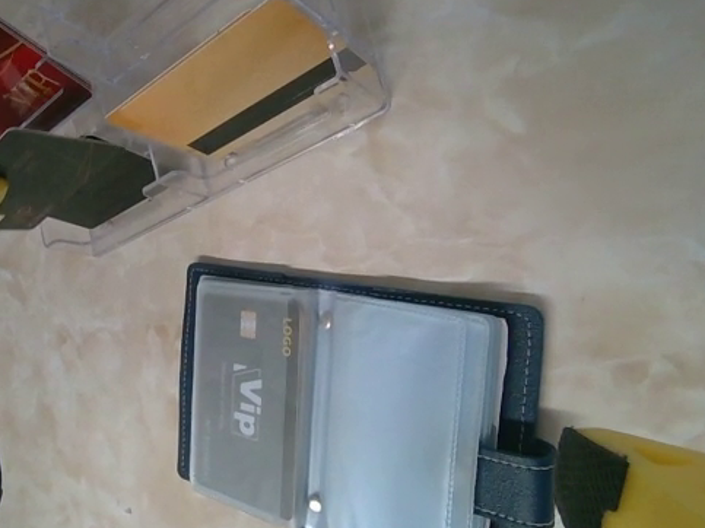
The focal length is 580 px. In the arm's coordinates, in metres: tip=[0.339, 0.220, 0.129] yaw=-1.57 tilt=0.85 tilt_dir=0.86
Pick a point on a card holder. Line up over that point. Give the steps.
Card holder: at (348, 426)
Where the gripper would land: (504, 373)
Error right in the image: about -0.057 m
Error up in the image: about -0.025 m
Image right, in the arm's axes = (cos(yaw), sin(yaw)) = (cos(-1.57), sin(-1.57)) = (0.001, -1.000)
Image up, in the arm's axes = (-sin(yaw), cos(yaw)) = (1.000, 0.001)
Move = error right * image right + error up * image up = -0.057 * (0.001, -1.000) + (-0.025) * (1.000, 0.001) = (-0.025, 0.057) m
Target = tip + move = (0.339, 0.220) + (-0.025, 0.057) = (0.314, 0.277) m
Distance to move = sqrt((-0.025)^2 + 0.057^2) = 0.062 m
Lined up before moving (within 0.02 m)? 0.062 >= 0.02, so no
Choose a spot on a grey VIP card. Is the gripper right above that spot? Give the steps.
Grey VIP card: at (247, 396)
Where the gripper would land: (504, 373)
Error right in the image: about -0.106 m
Error up in the image: about -0.020 m
Image right, in the arm's axes = (cos(yaw), sin(yaw)) = (cos(-1.57), sin(-1.57)) = (0.001, -1.000)
Image up, in the arm's axes = (-sin(yaw), cos(yaw)) = (1.000, 0.001)
Move = error right * image right + error up * image up = -0.106 * (0.001, -1.000) + (-0.020) * (1.000, 0.001) = (-0.020, 0.106) m
Target = tip + move = (0.339, 0.220) + (-0.020, 0.106) = (0.319, 0.326) m
Distance to move = sqrt((-0.020)^2 + 0.106^2) = 0.108 m
Lined up (within 0.02 m)? 0.108 >= 0.02, so no
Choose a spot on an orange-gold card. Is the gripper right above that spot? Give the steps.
Orange-gold card: at (218, 76)
Where the gripper would land: (504, 373)
Error right in the image: about -0.088 m
Error up in the image: about 0.103 m
Image right, in the arm's axes = (cos(yaw), sin(yaw)) = (cos(-1.57), sin(-1.57)) = (0.001, -1.000)
Image up, in the arm's axes = (-sin(yaw), cos(yaw)) = (1.000, 0.001)
Move = error right * image right + error up * image up = -0.088 * (0.001, -1.000) + 0.103 * (1.000, 0.001) = (0.103, 0.088) m
Target = tip + move = (0.339, 0.220) + (0.103, 0.088) = (0.442, 0.308) m
Distance to move = sqrt(0.103^2 + 0.088^2) = 0.135 m
Lined up (within 0.02 m)? 0.135 >= 0.02, so no
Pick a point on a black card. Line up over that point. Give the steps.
Black card: at (72, 177)
Where the gripper would land: (504, 373)
Error right in the image: about -0.173 m
Error up in the image: about 0.075 m
Image right, in the arm's axes = (cos(yaw), sin(yaw)) = (cos(-1.57), sin(-1.57)) = (0.001, -1.000)
Image up, in the arm's axes = (-sin(yaw), cos(yaw)) = (1.000, 0.001)
Move = error right * image right + error up * image up = -0.173 * (0.001, -1.000) + 0.075 * (1.000, 0.001) = (0.075, 0.173) m
Target = tip + move = (0.339, 0.220) + (0.075, 0.173) = (0.414, 0.393) m
Distance to move = sqrt(0.075^2 + 0.173^2) = 0.189 m
Lined up before moving (within 0.02 m)? 0.189 >= 0.02, so no
